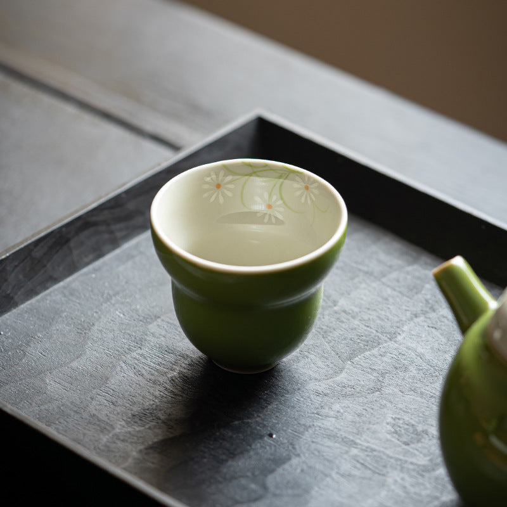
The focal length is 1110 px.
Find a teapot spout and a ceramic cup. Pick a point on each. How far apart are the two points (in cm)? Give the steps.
Teapot spout: at (463, 291), depth ≈ 37.6 cm
Ceramic cup: at (247, 256), depth ≈ 45.5 cm
Difference in the image plane ≈ 7.5 cm
Depth difference = 45.5 - 37.6 = 7.9 cm
Distance = sqrt(difference in the image plane^2 + depth difference^2) = sqrt(7.5^2 + 7.9^2) = 10.9 cm
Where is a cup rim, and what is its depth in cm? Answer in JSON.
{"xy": [260, 267], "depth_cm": 39.6}
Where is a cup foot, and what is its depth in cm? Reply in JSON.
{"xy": [246, 370], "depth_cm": 43.4}
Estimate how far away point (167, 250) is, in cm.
39.7
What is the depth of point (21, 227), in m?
0.56
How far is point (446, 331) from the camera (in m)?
0.47
